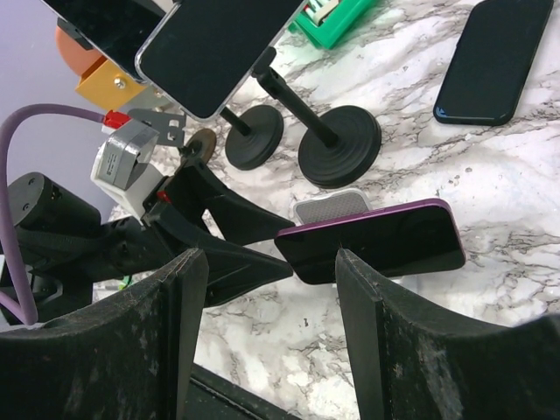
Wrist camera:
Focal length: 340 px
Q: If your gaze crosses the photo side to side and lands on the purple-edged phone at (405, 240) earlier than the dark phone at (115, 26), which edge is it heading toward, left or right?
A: left
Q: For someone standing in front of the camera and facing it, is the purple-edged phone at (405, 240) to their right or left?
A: left
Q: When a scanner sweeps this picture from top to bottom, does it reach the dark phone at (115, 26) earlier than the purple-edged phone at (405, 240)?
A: yes
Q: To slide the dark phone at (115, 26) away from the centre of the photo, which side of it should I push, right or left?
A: right
